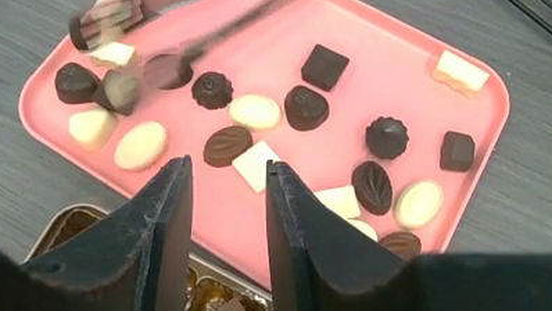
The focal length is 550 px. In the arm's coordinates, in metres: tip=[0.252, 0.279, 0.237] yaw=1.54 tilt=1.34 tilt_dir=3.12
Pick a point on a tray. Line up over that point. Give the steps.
Tray: pixel (387, 81)
Where the gripper would land: (244, 277)
Error right in the picture ≈ 0.104 m
Error up in the picture ≈ 0.148 m
Picture right, in the arm's axes = (cos(yaw), sin(yaw)) = (cos(1.54), sin(1.54)) = (0.031, 1.000)
Picture up, in the arm's axes = (-sin(yaw), cos(yaw)) = (-1.000, 0.031)
Move = error right · picture right + error up · picture up = 0.104 · (0.031, 1.000) + 0.148 · (-1.000, 0.031) = (-0.145, 0.109) m
New position = tip + move = (0.252, 0.279) + (-0.145, 0.109) = (0.107, 0.388) m
Distance to move = √((-0.145)² + 0.109²) = 0.181 m
Lined up already (within 0.02 m)? 0.181 ≥ 0.02, so no
